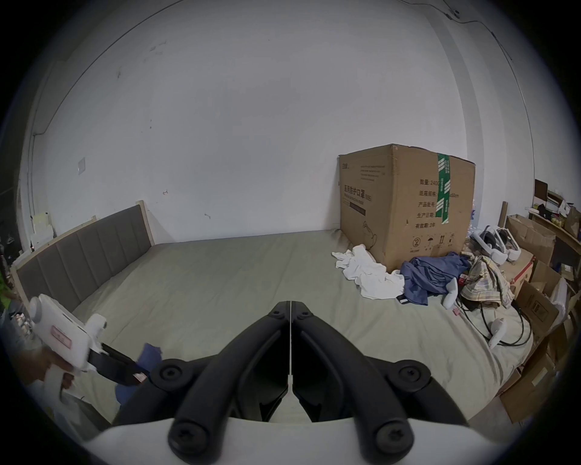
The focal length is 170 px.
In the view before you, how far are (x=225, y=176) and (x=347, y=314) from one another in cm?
104.3

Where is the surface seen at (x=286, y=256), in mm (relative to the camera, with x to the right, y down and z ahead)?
(-20, 116, 842)

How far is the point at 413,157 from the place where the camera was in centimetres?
45.2

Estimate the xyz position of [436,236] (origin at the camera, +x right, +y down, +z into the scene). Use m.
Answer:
(0.612, 0.016, 0.552)

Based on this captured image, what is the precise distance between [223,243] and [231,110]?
2.898 ft

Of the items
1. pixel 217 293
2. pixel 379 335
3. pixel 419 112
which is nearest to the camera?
pixel 379 335

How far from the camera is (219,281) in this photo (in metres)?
0.665

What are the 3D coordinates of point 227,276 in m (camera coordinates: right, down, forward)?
(-0.271, 0.189, 0.697)

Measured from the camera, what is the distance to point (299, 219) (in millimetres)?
1167

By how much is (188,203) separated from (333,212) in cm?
104.0

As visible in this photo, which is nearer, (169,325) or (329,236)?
(169,325)

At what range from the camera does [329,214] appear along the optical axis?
1.165 meters

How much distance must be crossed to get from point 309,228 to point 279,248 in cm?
33.6

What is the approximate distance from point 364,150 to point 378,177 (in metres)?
0.167

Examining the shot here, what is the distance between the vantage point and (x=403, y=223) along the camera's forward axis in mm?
534

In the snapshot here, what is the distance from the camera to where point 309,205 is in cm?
113.9

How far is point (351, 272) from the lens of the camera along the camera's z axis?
2.090ft

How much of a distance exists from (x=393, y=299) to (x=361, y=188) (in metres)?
0.512

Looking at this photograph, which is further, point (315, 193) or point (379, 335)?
point (315, 193)

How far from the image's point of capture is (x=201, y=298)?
1.835 ft

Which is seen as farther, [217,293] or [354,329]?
[217,293]

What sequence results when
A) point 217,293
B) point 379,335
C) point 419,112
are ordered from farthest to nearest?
point 419,112
point 217,293
point 379,335

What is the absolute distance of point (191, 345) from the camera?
0.364 meters
